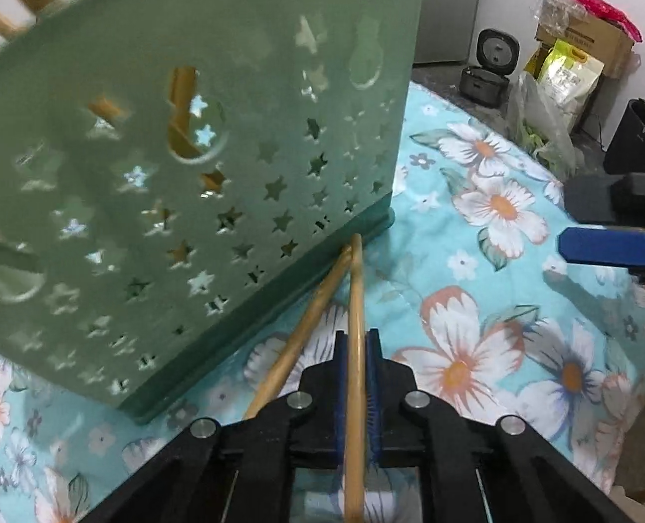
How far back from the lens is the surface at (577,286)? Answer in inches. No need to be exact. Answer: 5 in
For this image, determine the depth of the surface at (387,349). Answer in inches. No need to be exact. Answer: 5 in
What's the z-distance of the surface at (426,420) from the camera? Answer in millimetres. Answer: 65 mm
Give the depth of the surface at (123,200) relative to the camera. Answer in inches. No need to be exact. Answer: 3 in
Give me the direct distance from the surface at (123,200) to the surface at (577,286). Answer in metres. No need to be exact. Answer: 0.21 m
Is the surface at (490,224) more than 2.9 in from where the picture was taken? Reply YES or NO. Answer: YES
